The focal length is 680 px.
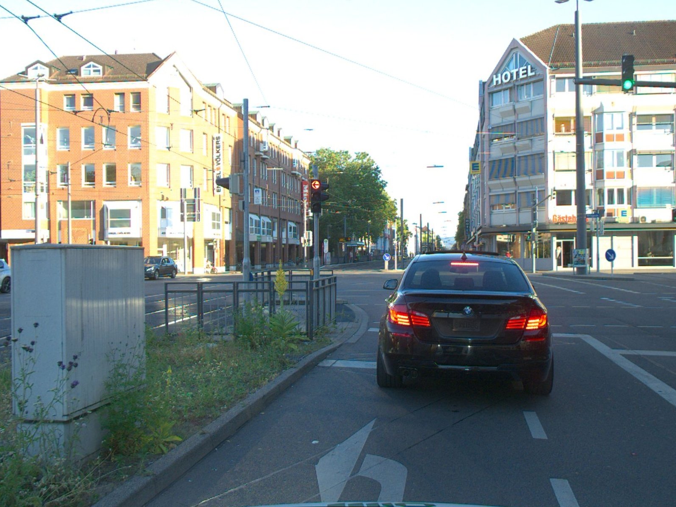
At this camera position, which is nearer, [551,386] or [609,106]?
[551,386]

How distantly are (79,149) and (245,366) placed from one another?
60380 millimetres

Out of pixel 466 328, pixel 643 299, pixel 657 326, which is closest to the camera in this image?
pixel 466 328

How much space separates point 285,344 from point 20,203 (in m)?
60.0

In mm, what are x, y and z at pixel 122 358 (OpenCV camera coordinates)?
(-1555, 725, 4941)

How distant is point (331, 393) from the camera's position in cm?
738

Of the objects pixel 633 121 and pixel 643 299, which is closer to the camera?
pixel 643 299

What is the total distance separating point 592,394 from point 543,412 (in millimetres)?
1152

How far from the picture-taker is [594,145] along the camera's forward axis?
5798 cm

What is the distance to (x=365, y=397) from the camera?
714cm

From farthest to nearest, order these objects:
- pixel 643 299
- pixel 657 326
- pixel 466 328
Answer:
pixel 643 299 > pixel 657 326 > pixel 466 328

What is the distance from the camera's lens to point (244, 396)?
6.76 meters

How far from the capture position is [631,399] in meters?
7.23

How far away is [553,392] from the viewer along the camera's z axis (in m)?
6.85

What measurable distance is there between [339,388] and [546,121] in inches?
2154

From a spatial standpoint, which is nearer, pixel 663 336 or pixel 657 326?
pixel 663 336

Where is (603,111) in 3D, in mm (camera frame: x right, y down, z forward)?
(22530, -11453, 57484)

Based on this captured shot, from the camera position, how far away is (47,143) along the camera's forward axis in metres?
63.4

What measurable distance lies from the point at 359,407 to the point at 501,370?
4.61 ft

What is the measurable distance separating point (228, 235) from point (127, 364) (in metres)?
70.0

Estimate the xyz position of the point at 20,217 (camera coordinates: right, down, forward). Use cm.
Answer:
(-2898, -311, 6269)

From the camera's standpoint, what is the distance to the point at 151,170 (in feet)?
206

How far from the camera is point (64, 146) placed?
64618 millimetres
